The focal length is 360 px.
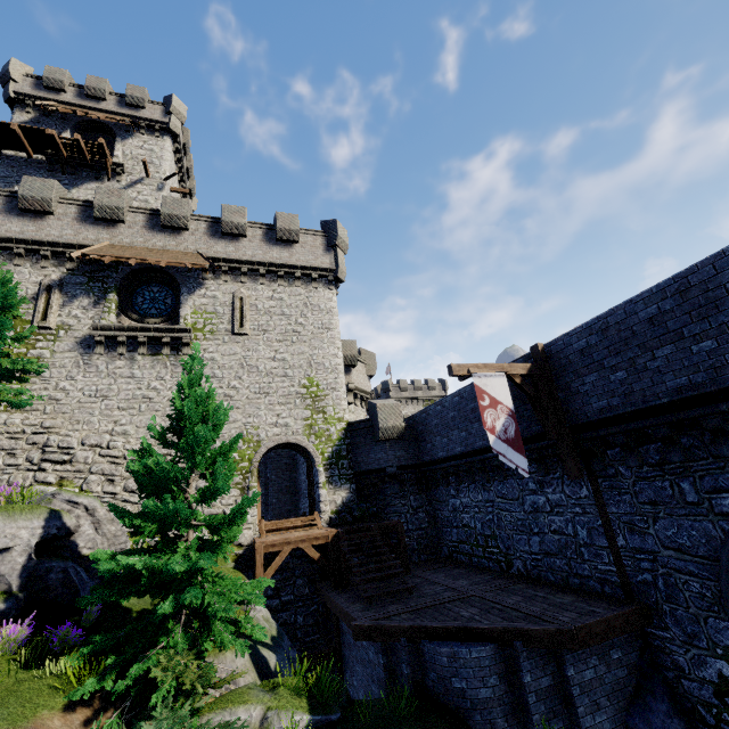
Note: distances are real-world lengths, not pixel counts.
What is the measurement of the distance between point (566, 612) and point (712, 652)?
2.68 metres

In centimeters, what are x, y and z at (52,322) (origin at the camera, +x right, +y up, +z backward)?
(-1418, 189, -1659)

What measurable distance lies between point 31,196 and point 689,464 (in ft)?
88.7

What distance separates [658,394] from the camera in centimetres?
820

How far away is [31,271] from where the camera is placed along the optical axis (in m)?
17.1

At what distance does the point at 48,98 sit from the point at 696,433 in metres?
40.5

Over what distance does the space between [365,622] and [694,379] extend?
32.4ft

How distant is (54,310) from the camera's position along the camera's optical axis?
16766 millimetres

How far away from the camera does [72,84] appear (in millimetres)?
27062

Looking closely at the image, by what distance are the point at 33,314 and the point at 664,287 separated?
23.2 metres

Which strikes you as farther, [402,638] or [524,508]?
[524,508]

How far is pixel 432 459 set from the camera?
17.3m

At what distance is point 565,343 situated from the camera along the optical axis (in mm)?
10516

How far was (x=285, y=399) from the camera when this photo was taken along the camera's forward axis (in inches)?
742

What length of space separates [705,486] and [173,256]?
21.9m

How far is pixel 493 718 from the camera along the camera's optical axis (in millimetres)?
7949

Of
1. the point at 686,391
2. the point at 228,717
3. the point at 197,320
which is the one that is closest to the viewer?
the point at 228,717

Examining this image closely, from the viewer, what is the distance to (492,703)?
8.03 meters

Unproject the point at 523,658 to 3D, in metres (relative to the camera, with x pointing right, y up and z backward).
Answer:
(3.57, -6.61, -8.18)

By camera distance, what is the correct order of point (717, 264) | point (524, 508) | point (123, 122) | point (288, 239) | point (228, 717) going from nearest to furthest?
point (228, 717) → point (717, 264) → point (524, 508) → point (288, 239) → point (123, 122)

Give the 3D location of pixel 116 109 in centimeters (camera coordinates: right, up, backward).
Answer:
(-1873, 1925, -2756)

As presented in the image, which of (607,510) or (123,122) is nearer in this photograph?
(607,510)
